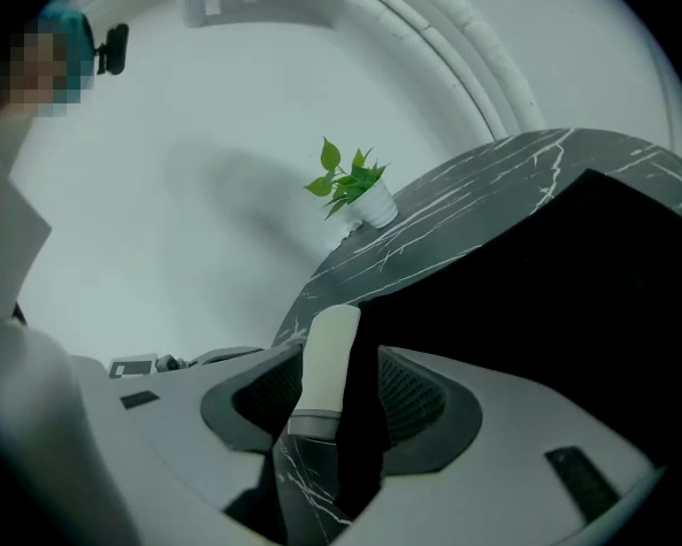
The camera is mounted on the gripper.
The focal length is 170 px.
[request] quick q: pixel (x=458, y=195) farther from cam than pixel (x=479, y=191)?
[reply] Yes
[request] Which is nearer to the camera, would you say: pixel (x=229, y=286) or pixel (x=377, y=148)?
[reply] Pixel (x=229, y=286)
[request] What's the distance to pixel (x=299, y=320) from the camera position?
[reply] Approximately 0.391 m
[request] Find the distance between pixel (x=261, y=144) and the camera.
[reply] Approximately 0.444 m
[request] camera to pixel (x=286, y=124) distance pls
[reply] Approximately 0.455 m
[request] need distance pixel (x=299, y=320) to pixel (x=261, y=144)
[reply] Approximately 0.543 m
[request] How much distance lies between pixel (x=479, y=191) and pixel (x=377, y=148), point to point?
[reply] Approximately 0.495 m
